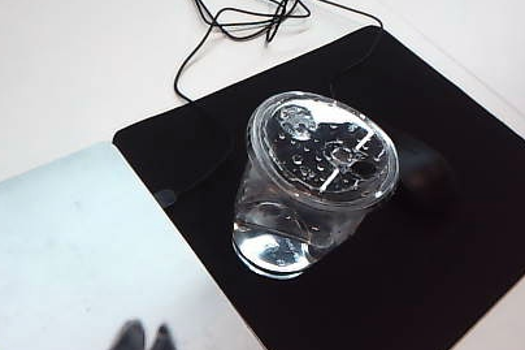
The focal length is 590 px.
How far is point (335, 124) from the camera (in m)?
0.39
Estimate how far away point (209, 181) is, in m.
0.48
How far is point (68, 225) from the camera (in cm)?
41.7
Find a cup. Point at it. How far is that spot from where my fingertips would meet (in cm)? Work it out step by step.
Where the fingertips would meet: at (148, 346), depth ~ 9.5 cm
Cup: at (322, 167), depth ~ 36.0 cm
Forward = object depth - fingertip depth = 36.0 - 9.5 = 26.5 cm
Right of the fingertips ~ 8.1 cm
Down from the fingertips ~ -0.3 cm
Distance = sqrt(forward**2 + right**2 + down**2) = sqrt(26.5**2 + 8.1**2 + (-0.3)**2) = 27.7 cm
